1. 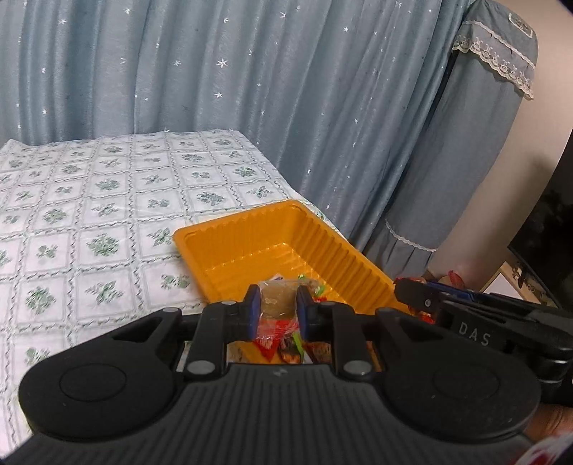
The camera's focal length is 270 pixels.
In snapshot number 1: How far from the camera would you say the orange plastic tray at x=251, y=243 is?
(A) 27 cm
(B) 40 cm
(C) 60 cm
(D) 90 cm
(B) 40 cm
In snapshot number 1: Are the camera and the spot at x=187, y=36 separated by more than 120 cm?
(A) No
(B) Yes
(A) No
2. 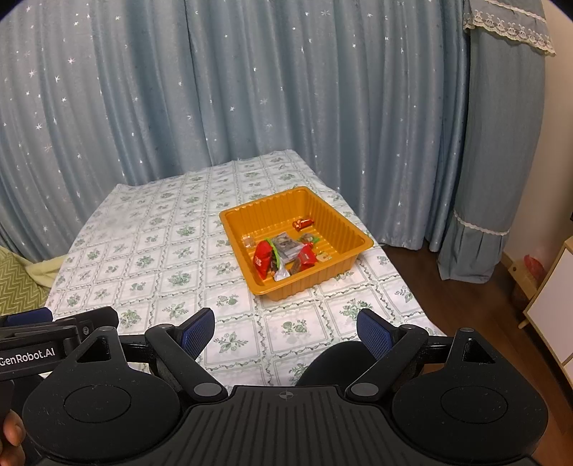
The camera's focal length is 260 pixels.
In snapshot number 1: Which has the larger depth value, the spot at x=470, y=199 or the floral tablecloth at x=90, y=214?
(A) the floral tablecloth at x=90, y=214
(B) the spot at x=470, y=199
(B) the spot at x=470, y=199
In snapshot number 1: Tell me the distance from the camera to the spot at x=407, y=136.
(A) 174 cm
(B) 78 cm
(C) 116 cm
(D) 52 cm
(C) 116 cm
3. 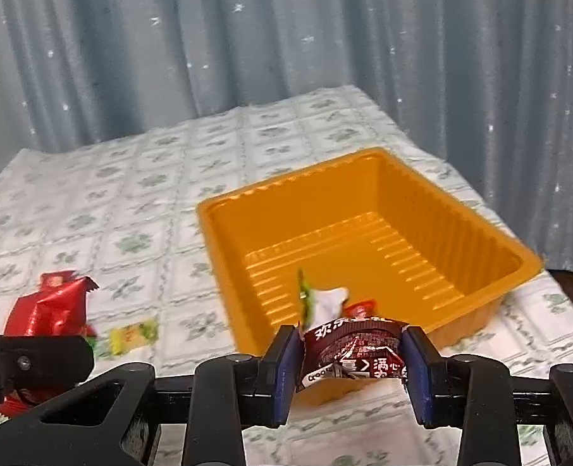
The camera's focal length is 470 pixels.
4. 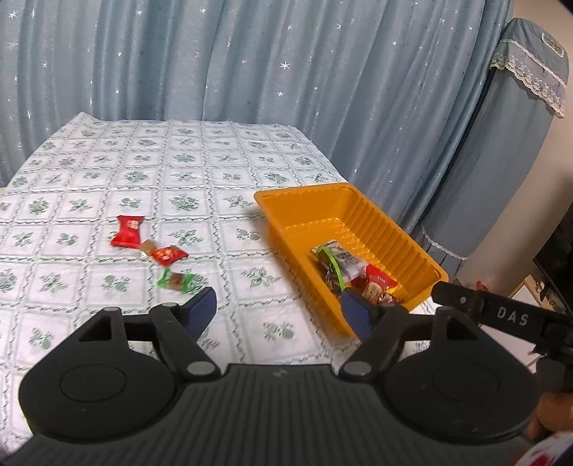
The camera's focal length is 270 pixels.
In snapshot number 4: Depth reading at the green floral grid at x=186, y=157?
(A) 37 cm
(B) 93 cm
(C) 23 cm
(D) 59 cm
(D) 59 cm
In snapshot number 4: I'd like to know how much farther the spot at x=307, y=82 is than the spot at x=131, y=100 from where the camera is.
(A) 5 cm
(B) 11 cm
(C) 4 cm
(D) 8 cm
(B) 11 cm
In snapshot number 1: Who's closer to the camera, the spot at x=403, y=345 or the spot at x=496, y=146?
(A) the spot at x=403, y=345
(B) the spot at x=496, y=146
(A) the spot at x=403, y=345
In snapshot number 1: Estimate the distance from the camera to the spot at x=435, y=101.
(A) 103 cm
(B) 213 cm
(A) 103 cm
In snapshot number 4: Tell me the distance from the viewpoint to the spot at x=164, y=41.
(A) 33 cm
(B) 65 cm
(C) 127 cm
(B) 65 cm
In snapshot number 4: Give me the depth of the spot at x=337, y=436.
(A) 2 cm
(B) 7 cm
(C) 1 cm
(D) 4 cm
(D) 4 cm
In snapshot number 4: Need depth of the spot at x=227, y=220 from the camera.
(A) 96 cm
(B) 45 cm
(B) 45 cm
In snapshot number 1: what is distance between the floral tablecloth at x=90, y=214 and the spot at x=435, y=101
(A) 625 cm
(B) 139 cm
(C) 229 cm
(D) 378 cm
(B) 139 cm
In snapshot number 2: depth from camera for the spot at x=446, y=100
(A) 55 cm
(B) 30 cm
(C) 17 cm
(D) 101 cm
(D) 101 cm
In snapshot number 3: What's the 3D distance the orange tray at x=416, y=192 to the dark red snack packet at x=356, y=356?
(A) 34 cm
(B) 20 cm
(A) 34 cm
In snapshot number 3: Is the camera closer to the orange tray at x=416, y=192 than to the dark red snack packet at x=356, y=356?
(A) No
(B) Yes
(A) No
